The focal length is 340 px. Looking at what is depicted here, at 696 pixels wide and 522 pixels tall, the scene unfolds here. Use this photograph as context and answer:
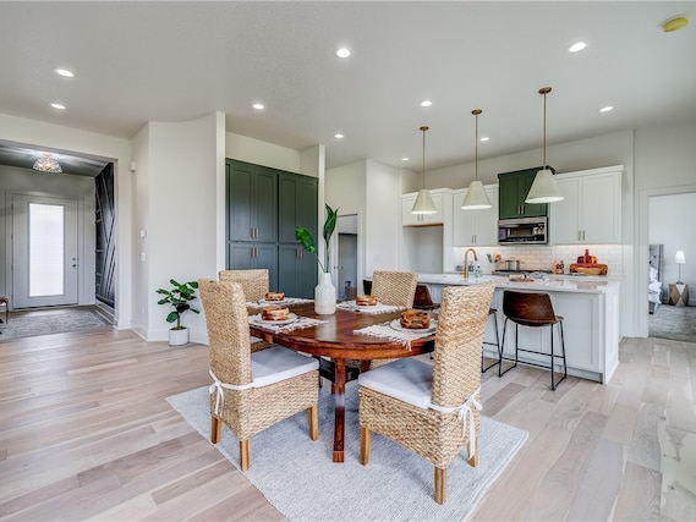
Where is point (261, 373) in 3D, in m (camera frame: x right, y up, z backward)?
(-0.48, -0.62, -1.91)

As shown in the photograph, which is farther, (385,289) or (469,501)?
(385,289)

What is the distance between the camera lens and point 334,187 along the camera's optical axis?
663 centimetres

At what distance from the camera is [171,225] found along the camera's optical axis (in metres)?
4.54

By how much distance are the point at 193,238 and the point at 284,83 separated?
225 centimetres

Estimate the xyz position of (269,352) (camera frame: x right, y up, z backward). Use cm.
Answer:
(-52, -61, -229)

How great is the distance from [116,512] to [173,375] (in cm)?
180

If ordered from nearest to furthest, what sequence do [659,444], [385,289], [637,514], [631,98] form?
1. [637,514]
2. [659,444]
3. [385,289]
4. [631,98]

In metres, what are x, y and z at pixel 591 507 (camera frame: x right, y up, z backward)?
(1.11, -1.12, -1.54)

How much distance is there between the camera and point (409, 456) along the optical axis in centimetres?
192

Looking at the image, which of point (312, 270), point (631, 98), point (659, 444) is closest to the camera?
point (659, 444)

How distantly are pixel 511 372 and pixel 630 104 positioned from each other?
3246 millimetres

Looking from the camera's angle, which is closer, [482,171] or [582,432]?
[582,432]

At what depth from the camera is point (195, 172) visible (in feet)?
14.5

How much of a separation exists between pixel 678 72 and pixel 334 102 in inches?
128

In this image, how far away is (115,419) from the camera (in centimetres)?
237

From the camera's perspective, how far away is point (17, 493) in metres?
1.67

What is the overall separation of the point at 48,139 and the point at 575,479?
246 inches

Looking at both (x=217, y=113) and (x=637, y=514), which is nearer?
(x=637, y=514)

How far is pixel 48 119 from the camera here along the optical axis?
14.0 feet

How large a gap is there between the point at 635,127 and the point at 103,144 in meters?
7.25

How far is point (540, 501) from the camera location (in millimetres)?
1579

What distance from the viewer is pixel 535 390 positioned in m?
2.84
